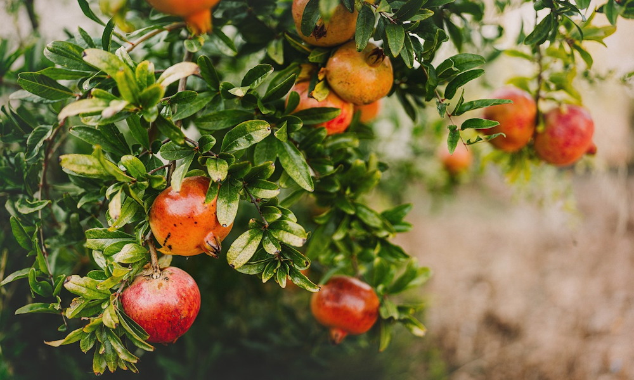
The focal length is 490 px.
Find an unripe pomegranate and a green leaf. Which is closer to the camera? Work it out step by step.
Unripe pomegranate: at (187, 220), depth ≈ 45.5 cm
Green leaf: at (222, 119), depth ≈ 51.8 cm
Compare the depths: 45.5 < 51.8
Closer to the camera: unripe pomegranate
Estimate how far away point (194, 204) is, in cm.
45.9
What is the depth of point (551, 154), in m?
0.72
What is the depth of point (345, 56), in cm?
52.2
